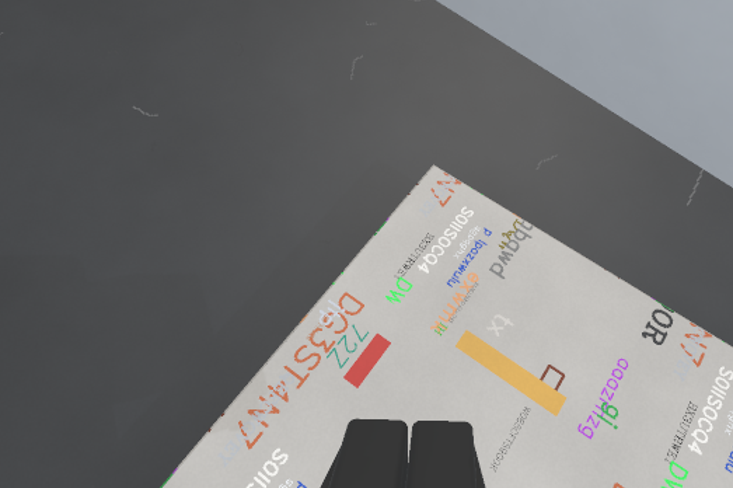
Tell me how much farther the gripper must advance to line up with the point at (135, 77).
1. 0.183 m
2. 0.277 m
1
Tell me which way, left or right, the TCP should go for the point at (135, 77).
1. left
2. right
1
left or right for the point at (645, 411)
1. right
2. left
1
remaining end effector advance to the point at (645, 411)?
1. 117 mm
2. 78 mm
2
